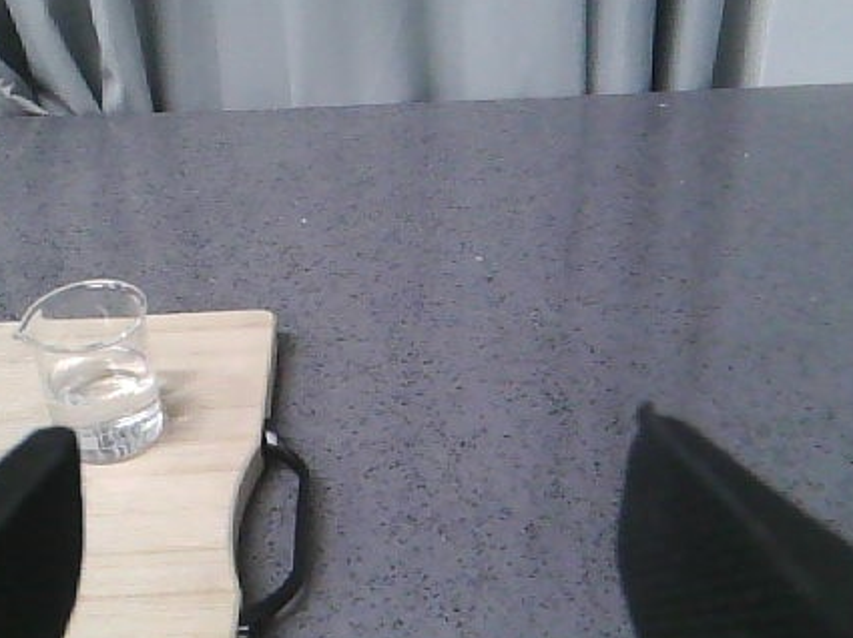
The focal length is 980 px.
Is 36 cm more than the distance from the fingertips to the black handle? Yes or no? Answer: yes
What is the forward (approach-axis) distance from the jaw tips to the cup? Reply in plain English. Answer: 27.4 cm ahead.
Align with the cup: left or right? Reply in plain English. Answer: Left!
